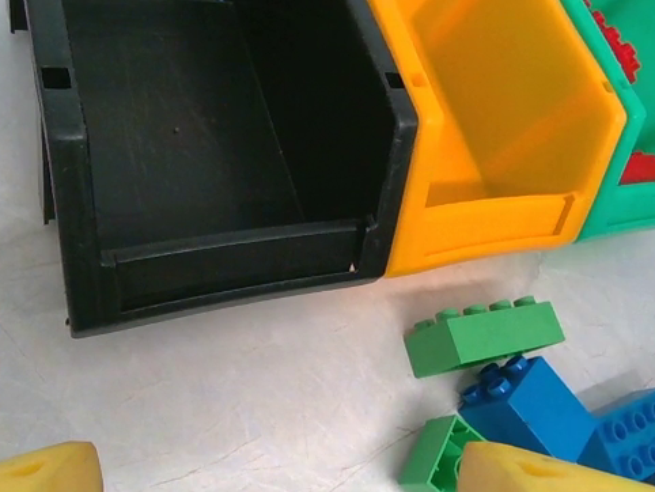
[INFO] depth reading for the green lego near (x=449, y=343): 0.22 m.
[INFO] the green lego near (x=449, y=343) estimated length: 0.07 m.
[INFO] the blue brick near (x=521, y=405) z distance from camera: 0.22 m.
[INFO] Distance (the black bin near (x=231, y=120), the blue brick near (x=521, y=405)): 0.18 m.
[INFO] Euclidean distance the green lego near (x=449, y=343) to the orange bin near (x=521, y=113): 0.14 m.
